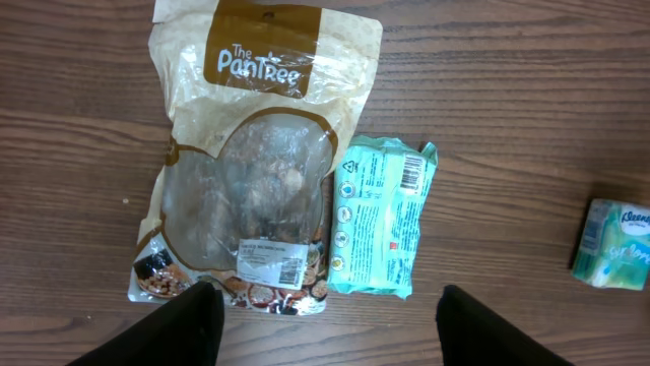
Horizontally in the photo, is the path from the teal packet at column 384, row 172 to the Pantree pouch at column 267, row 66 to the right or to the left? left
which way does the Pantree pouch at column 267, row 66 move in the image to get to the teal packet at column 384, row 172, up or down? down
